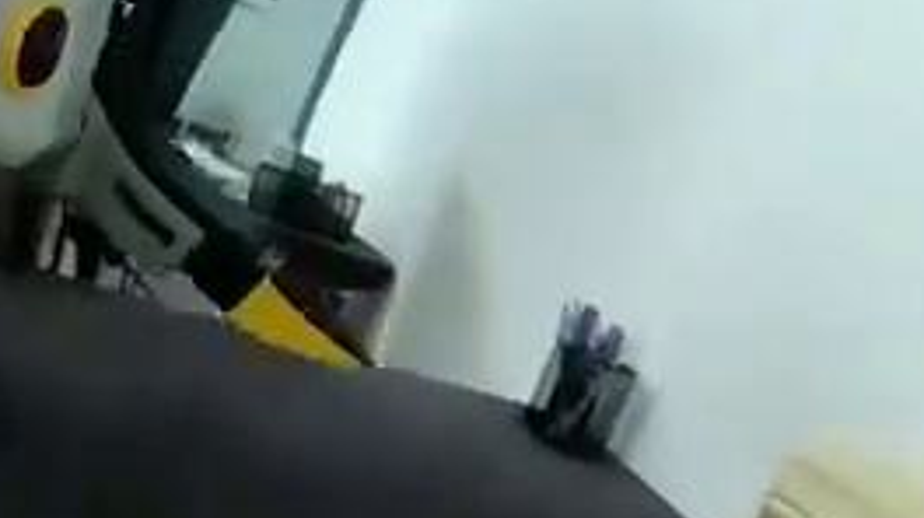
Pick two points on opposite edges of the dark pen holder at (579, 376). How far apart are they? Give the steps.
True span ≈ 9.2 cm
Edge pixels: (540, 384), (620, 419)
Apparent span = √((620 − 540)² + (419 − 384)²) = 87 px
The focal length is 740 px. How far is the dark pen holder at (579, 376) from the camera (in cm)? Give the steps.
Depth = focal length × true span ÷ apparent span = 740 × 9.2 ÷ 87 = 78.3 cm
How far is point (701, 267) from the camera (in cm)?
74.9
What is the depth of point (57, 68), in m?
0.16
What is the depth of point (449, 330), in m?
1.21
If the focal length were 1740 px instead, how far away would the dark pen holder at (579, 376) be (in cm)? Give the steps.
Depth = focal length × true span ÷ apparent span = 1740 × 9.2 ÷ 87 = 184.0 cm
